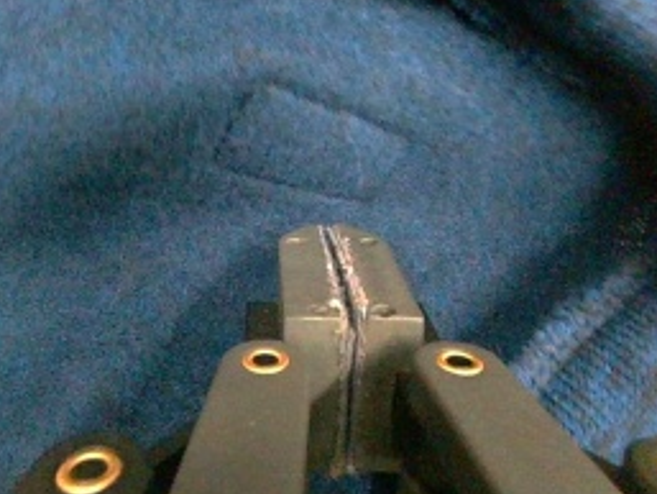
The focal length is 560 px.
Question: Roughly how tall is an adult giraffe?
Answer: An adult giraffe is roughly 4.3 to 5.5 metres tall.

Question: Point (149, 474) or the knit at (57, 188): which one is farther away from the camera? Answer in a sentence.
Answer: The more distant is the knit at (57, 188).

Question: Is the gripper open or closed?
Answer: The gripper is closed, with its two jaws pressed together.

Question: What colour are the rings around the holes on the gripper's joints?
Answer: The rings are a gold or copper colour.

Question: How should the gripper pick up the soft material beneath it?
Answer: Pinch a raised fold gently and lift slowly so the material doesn't snag or stretch.

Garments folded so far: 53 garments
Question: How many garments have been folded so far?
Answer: 53 garments

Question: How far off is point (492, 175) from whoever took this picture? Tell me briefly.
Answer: Roughly 12.2 cm from the viewpoint.

